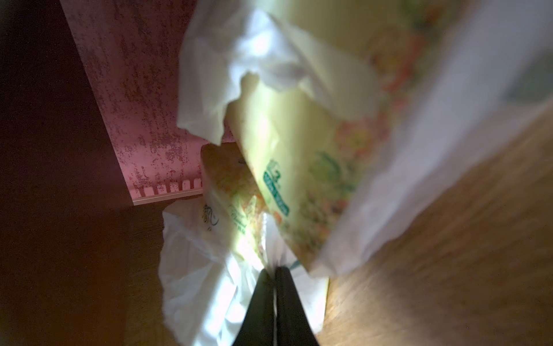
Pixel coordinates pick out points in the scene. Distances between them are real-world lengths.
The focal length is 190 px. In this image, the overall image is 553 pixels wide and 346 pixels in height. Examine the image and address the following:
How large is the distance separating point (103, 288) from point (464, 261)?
0.252 metres

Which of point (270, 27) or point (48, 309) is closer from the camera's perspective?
point (270, 27)

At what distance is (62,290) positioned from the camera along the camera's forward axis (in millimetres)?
125

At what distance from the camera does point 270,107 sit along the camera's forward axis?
67 millimetres

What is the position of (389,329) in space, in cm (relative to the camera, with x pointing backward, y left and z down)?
(-8.8, -5.3, 6.8)

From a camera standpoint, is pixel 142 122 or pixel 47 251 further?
pixel 142 122

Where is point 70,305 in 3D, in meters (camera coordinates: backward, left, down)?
(-0.131, 0.138, 0.086)

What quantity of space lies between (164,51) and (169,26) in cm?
3.0

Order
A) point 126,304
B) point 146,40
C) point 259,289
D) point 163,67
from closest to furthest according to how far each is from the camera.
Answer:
point 259,289, point 126,304, point 146,40, point 163,67

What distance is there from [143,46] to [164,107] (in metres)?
0.083

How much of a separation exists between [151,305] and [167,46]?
295 mm

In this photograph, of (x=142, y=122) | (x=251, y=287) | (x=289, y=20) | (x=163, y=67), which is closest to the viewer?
(x=289, y=20)

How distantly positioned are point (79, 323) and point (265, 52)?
20.9 cm

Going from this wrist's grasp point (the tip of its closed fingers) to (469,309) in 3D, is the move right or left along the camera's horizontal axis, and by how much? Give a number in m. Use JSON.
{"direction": "right", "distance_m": 0.062}

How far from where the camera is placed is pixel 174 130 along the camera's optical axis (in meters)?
0.340

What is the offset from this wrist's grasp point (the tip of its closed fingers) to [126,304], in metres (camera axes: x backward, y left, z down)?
(-0.114, 0.159, 0.085)

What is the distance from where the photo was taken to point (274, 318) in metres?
0.069

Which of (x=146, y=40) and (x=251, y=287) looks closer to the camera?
(x=251, y=287)

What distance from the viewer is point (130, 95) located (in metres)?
0.277

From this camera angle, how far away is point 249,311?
0.068 meters

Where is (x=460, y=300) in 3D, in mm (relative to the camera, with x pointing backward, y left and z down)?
(-63, -61, 40)

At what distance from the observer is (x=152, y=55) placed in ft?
0.840

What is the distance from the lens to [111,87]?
10.33 inches

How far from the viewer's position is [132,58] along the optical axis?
250mm

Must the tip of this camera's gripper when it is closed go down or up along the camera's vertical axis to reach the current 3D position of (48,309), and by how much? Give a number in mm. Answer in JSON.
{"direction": "down", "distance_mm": 26}

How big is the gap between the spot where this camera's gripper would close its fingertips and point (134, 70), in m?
0.304

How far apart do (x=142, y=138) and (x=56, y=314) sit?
0.259 meters
